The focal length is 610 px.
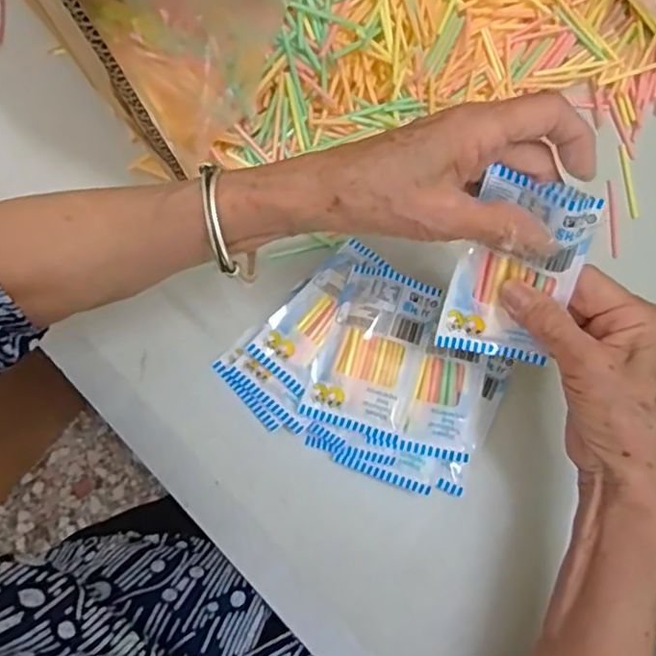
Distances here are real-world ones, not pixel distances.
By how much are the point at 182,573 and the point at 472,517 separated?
7.71 inches

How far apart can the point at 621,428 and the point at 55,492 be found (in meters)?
0.99

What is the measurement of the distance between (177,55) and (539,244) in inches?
11.62

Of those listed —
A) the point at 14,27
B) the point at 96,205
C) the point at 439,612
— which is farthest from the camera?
the point at 14,27

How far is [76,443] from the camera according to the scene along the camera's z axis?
1074mm

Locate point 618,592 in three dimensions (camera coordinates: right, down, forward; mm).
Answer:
(133, 120, 270)

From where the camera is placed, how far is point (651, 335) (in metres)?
0.28

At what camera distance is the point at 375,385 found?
37.9cm

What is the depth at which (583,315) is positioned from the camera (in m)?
0.31

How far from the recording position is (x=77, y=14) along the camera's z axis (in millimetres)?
285

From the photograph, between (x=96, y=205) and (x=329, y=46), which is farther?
(x=329, y=46)

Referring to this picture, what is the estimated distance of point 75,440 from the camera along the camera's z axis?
1.07 meters

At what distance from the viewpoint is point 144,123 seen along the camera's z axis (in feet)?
1.18

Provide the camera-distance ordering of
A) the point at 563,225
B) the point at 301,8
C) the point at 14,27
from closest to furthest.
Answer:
the point at 563,225
the point at 301,8
the point at 14,27

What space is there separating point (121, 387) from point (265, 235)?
0.18m

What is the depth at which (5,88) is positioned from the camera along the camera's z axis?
51.9 centimetres

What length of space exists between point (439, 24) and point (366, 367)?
278 mm

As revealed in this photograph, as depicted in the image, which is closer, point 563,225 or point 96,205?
point 563,225

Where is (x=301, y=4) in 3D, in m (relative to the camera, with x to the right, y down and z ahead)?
(-0.018, -0.230, 0.423)

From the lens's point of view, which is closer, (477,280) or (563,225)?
(563,225)

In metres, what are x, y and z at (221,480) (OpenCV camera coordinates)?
(-0.065, 0.095, 0.397)

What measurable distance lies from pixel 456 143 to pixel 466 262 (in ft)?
0.25

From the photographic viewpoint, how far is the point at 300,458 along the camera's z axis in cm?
39.8
